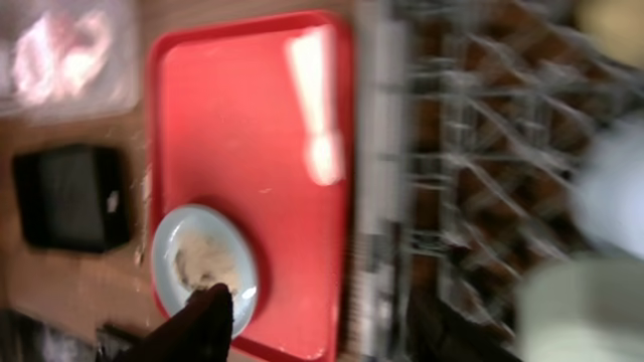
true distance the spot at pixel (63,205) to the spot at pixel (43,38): 294 mm
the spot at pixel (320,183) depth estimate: 355 mm
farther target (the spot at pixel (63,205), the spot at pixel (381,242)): the spot at pixel (63,205)
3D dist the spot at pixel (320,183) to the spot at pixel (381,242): 121 mm
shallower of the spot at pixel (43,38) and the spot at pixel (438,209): the spot at pixel (438,209)
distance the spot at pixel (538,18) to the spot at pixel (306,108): 215 mm
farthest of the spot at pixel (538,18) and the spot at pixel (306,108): the spot at pixel (306,108)
